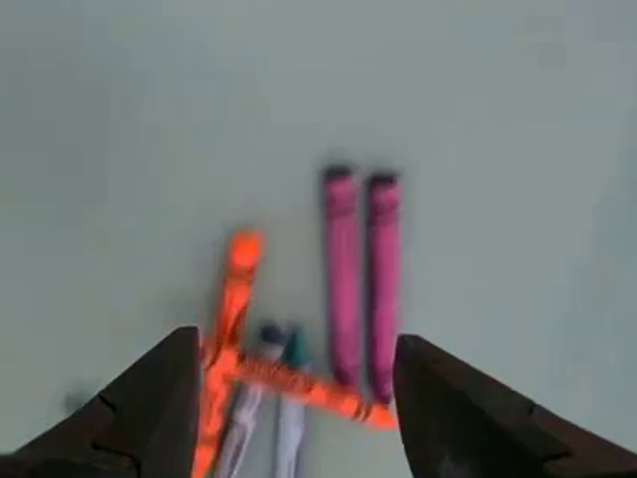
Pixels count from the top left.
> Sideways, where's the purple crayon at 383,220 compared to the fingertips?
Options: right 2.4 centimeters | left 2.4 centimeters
right 2.4 centimeters
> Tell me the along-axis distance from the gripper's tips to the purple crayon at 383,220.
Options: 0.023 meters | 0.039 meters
0.039 meters
